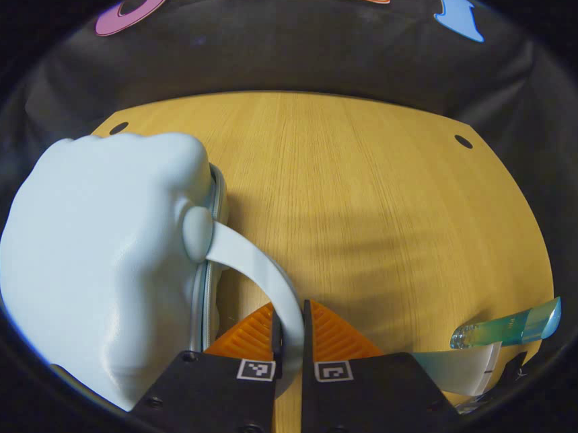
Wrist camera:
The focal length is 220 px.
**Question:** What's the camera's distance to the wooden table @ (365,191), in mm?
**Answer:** 211mm

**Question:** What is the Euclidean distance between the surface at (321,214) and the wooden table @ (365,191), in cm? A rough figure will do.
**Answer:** 6cm

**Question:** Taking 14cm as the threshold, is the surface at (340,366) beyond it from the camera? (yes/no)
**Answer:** No

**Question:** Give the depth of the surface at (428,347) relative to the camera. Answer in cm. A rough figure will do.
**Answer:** 12cm

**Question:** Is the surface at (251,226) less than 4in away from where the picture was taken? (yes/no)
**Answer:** No

